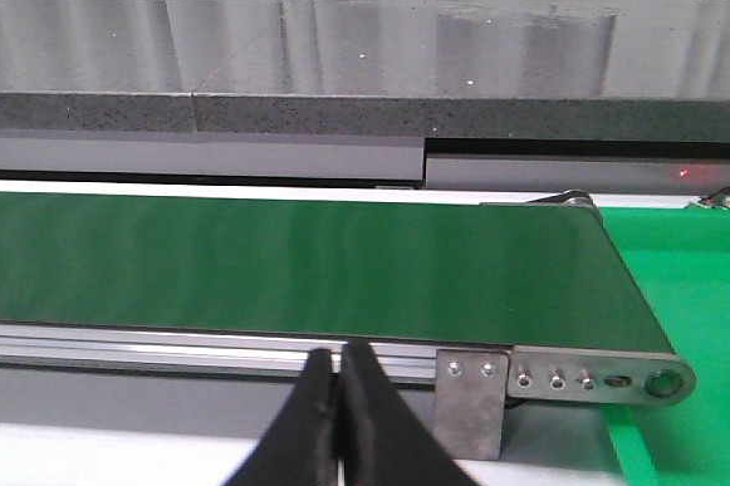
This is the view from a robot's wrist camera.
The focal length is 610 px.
Compute the depth of the metal bracket at (470,377) in camera coordinates. (in millimetres)

288 millimeters

the metal bracket at (470,377) how wide
(in millimetres)

32 millimeters

